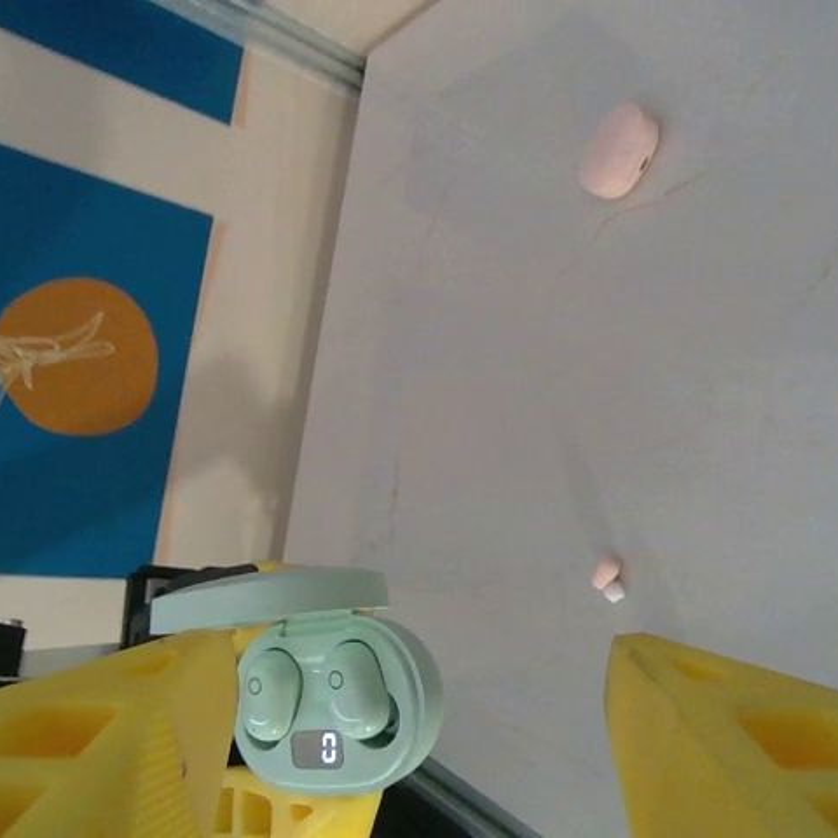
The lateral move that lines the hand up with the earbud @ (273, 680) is 3.6 cm left.
